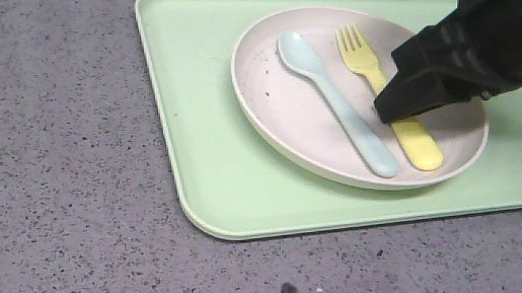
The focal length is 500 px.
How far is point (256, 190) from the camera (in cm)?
33.9
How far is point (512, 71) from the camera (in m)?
0.302
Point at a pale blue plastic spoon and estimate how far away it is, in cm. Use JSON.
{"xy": [298, 56], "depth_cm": 41.4}
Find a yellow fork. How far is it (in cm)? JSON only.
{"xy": [424, 153], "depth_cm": 36.6}
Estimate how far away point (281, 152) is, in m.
0.342
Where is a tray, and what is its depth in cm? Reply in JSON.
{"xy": [239, 189], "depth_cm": 33.7}
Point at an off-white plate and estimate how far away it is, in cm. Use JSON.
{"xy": [282, 102], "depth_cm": 39.1}
